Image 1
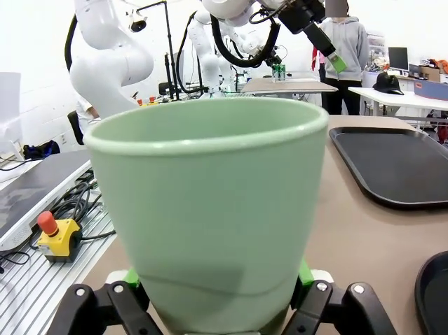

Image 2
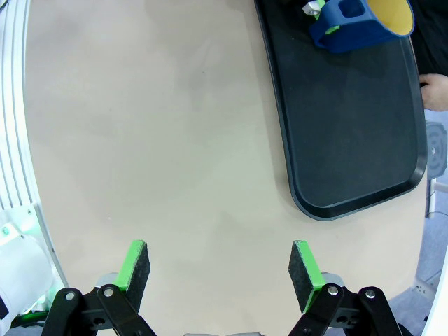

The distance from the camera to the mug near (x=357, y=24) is 7.7 inches.
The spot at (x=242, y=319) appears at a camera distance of 13.0 inches.
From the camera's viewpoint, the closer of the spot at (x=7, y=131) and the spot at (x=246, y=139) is the spot at (x=246, y=139).
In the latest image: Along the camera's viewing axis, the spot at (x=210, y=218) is 11.8 inches out.
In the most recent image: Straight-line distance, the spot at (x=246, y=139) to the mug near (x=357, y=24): 7.1 inches.
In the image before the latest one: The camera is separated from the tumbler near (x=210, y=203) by 2.3 inches.
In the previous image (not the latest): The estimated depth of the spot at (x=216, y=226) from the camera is 2.5 inches.
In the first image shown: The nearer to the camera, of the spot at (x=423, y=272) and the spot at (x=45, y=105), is the spot at (x=423, y=272).
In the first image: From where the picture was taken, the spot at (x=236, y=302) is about 3.0 inches away.
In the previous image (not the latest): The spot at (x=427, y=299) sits 5.6 inches from the camera.
